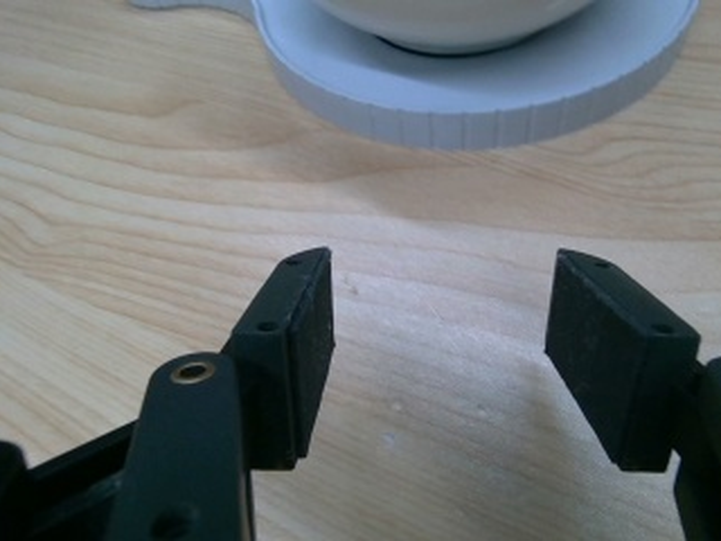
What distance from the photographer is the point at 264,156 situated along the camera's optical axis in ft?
0.561

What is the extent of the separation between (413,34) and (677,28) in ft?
0.292

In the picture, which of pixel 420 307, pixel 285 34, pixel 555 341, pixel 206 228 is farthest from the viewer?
pixel 285 34

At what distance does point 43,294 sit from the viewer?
156mm

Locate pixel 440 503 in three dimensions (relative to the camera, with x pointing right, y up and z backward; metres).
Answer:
(0.018, -0.051, -0.105)

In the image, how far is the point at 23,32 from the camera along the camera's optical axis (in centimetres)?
24.2

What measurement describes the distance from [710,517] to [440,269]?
86 mm

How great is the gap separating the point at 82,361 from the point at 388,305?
0.086m

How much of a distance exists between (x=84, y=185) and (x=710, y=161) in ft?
0.672

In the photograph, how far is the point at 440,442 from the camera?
0.112 meters

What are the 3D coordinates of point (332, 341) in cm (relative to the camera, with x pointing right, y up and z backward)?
(-0.7, -1.8, -12.6)

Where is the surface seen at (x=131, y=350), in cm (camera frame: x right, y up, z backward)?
(-6.2, -2.2, -14.0)

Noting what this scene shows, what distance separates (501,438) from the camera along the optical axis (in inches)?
4.31

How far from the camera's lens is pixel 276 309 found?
8.0 cm

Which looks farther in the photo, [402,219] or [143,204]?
[143,204]

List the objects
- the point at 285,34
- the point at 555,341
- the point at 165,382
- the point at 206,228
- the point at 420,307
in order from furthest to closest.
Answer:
the point at 285,34, the point at 206,228, the point at 420,307, the point at 555,341, the point at 165,382

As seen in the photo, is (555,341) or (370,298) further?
(370,298)

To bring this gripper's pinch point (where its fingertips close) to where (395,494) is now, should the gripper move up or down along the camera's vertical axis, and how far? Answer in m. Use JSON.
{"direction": "down", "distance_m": 0.043}

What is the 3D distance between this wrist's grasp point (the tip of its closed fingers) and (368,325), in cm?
2.7

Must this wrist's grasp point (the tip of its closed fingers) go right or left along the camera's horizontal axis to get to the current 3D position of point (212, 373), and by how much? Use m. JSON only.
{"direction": "left", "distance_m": 0.039}

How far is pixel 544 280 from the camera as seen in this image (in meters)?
0.128

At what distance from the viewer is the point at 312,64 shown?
0.562 ft

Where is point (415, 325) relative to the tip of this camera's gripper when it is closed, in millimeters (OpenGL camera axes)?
(-4, -8, -17)

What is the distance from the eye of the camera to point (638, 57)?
14.5 centimetres

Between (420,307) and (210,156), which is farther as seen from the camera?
(210,156)

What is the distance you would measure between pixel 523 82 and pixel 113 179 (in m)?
0.142
